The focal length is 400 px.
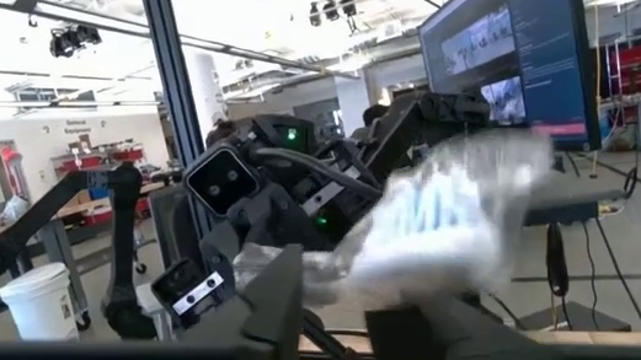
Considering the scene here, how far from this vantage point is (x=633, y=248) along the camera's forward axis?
2918 mm

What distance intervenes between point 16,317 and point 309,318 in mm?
2712

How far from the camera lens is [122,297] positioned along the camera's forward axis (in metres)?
0.726

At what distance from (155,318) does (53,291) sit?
92.78 inches

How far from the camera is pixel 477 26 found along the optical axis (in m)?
1.026

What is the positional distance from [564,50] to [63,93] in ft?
16.029

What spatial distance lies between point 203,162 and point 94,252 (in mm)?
3977

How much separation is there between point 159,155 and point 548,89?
464.3 cm

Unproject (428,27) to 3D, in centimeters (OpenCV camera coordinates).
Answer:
(34.3, -48.6, 130.9)

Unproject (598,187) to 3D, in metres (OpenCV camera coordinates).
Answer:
(0.646, 0.018, 0.966)

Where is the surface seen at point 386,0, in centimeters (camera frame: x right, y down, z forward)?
(76.3, -208.7, 475.0)

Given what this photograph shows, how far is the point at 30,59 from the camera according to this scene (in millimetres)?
3973

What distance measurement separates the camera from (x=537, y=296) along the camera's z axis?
8.341ft

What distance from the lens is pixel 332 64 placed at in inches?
196.56

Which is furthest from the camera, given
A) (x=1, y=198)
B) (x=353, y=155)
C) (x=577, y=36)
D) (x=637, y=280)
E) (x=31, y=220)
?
(x=1, y=198)

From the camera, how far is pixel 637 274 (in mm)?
2562

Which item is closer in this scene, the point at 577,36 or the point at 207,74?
the point at 577,36

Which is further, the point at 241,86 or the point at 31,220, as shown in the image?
the point at 241,86

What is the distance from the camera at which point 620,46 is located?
5.210 m

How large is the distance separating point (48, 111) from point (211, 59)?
6.294 ft

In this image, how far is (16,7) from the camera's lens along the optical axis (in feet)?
10.113

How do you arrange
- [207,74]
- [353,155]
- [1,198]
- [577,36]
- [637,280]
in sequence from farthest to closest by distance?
[207,74] → [1,198] → [637,280] → [577,36] → [353,155]

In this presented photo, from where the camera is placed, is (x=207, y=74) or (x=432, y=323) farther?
(x=207, y=74)
